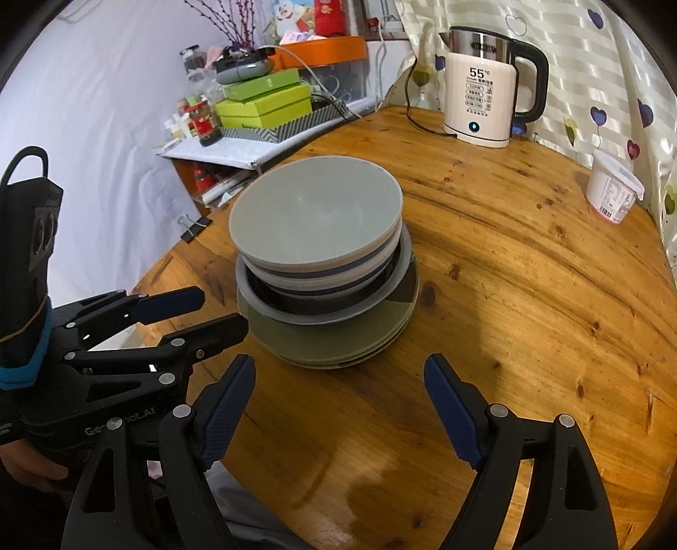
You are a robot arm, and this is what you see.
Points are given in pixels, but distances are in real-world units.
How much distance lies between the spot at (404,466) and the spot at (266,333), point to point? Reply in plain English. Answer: The segment joining the spot at (404,466) and the spot at (266,333) has a length of 5.4 inches.
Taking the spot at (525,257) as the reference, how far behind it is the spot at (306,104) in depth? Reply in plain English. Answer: Along the optical axis, the spot at (306,104) is offset behind the spot at (525,257) by 11.0 inches.
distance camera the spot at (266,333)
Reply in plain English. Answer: From the viewpoint of this photo, the spot at (266,333) is 7.3 inches away.
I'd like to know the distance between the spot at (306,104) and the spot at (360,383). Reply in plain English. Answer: The straight-line distance between the spot at (306,104) and the spot at (360,383) is 23.9 inches.
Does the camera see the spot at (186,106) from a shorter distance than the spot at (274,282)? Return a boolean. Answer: false
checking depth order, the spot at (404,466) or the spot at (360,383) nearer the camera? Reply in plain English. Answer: For the spot at (404,466) versus the spot at (360,383), closer to the camera is the spot at (404,466).
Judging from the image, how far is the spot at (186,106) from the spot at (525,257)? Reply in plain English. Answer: The distance of the spot at (186,106) from the spot at (525,257) is about 44.6 inches.
